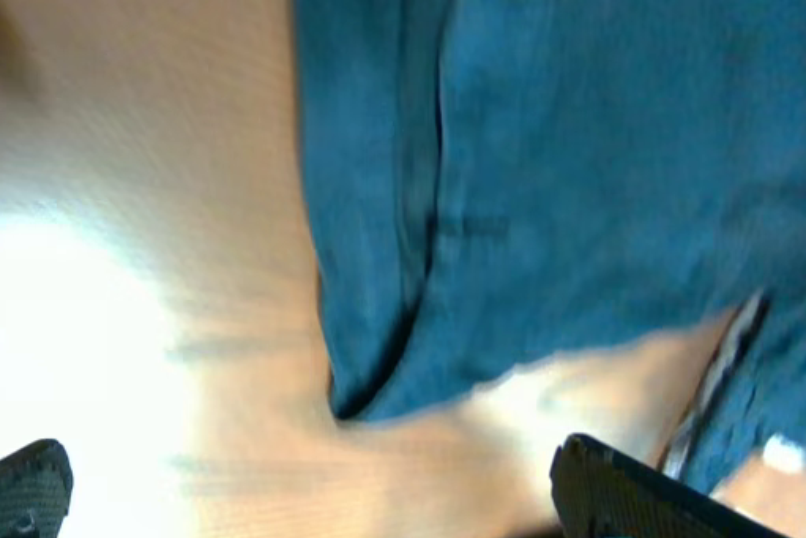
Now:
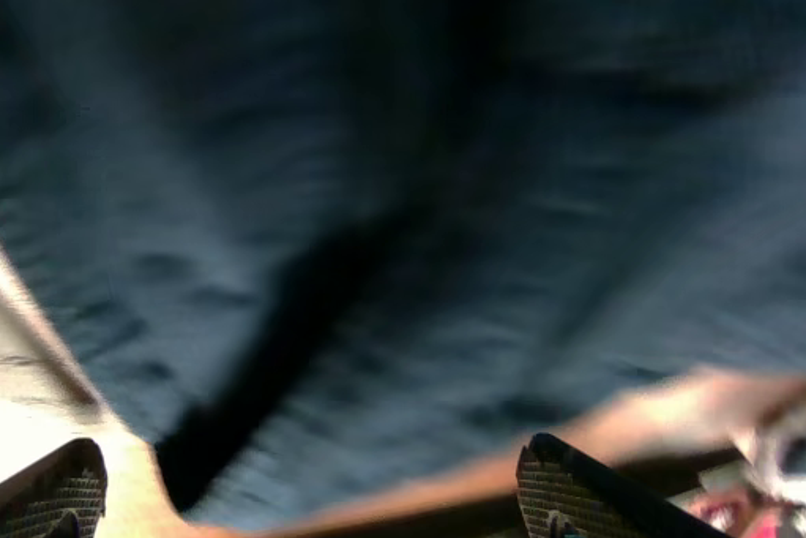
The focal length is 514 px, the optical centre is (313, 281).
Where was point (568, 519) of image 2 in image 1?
on the gripper
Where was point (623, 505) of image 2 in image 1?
on the gripper
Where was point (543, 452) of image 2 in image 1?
on the gripper
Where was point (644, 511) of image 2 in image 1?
on the gripper
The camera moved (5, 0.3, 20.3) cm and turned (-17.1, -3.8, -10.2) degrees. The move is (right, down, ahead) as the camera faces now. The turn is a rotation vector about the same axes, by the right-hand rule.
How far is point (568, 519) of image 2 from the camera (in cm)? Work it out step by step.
Match in image 1: it moves with the camera, so can't triangulate
Estimated depth ≈ 8.2 cm
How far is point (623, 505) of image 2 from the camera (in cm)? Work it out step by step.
Match in image 1: it moves with the camera, so can't triangulate
Estimated depth ≈ 6.9 cm
